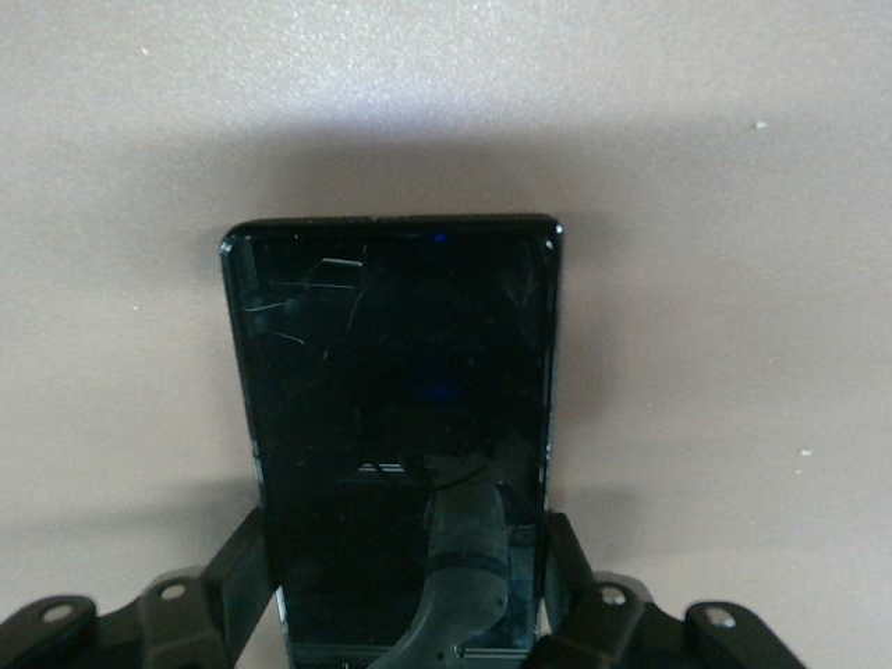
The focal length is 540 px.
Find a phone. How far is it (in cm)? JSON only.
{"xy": [395, 337], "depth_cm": 11.3}
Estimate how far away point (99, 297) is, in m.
0.12
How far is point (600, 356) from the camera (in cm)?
13.0
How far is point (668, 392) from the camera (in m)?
0.13
